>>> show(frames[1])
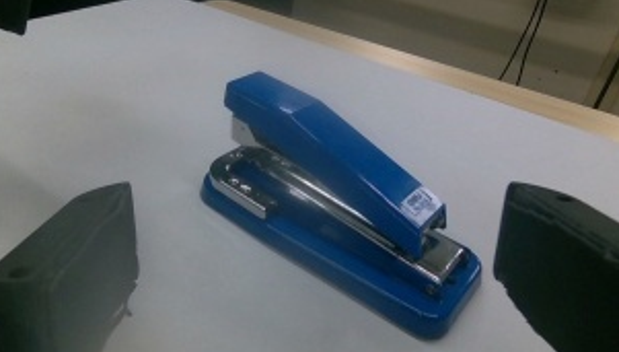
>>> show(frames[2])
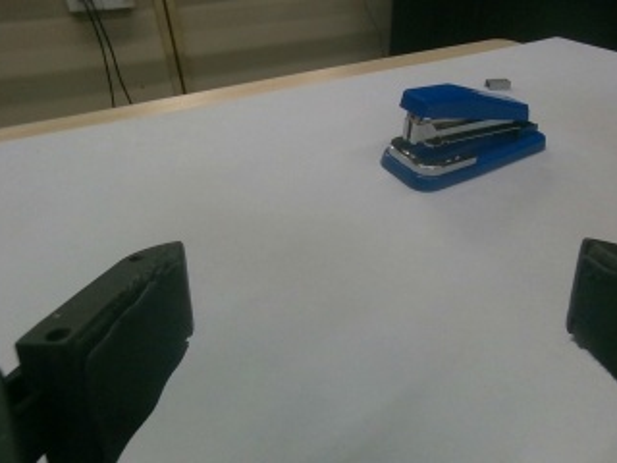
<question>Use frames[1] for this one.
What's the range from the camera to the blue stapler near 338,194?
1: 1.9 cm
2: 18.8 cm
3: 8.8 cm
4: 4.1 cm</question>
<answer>2: 18.8 cm</answer>
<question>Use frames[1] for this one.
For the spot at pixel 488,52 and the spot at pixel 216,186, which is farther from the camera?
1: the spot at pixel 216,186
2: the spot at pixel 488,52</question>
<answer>2: the spot at pixel 488,52</answer>
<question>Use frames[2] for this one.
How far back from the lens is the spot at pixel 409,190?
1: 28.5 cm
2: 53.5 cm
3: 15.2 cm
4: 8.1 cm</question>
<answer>1: 28.5 cm</answer>
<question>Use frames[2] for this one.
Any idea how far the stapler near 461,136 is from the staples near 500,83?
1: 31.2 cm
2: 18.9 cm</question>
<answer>2: 18.9 cm</answer>
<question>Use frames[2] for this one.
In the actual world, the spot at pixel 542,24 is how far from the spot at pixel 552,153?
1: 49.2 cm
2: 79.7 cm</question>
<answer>2: 79.7 cm</answer>
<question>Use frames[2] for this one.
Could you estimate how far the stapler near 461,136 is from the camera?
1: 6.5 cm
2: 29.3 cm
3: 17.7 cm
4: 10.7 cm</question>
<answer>2: 29.3 cm</answer>
